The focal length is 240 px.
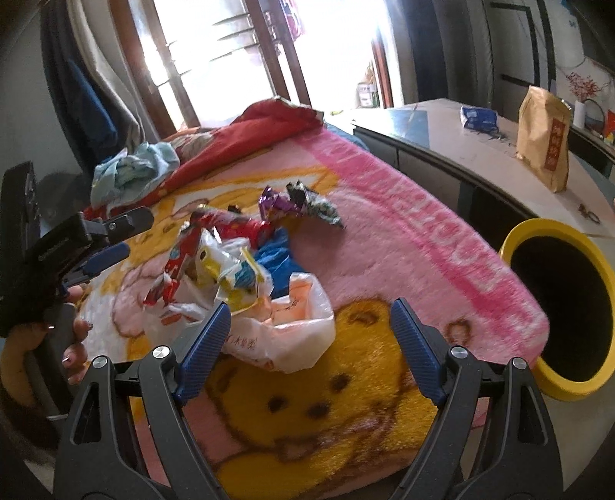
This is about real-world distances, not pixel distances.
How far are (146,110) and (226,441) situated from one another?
1.679m

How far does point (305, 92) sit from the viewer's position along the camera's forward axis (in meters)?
1.451

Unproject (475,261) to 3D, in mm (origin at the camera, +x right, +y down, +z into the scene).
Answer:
(152, 15, 176)

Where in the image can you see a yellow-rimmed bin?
(554,312)

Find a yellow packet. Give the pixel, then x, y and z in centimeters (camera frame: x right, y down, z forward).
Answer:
(234, 277), at (-4.9, 2.2, 15.5)

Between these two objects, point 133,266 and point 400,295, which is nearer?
point 400,295

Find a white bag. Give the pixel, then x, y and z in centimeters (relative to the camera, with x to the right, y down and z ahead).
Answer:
(284, 330), at (-1.3, 4.8, 12.6)

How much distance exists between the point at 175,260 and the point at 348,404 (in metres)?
0.179

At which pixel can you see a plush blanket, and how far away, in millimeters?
[404, 230], 226 millimeters

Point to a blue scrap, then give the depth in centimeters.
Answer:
(278, 262), 20.1 centimeters

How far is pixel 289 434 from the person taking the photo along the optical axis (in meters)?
0.120

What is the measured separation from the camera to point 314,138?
46.2cm

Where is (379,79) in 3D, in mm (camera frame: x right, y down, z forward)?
(593, -1358, 1541)

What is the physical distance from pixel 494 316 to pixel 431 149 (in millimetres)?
627

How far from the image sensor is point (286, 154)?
0.435 m

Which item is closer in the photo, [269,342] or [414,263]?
[269,342]

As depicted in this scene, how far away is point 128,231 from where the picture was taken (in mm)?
133

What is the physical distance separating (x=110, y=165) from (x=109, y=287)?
373mm

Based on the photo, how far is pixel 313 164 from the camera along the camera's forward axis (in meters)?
0.373

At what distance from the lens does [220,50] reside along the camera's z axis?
3.528ft

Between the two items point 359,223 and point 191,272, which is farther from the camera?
point 359,223

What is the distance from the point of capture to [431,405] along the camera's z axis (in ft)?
0.362
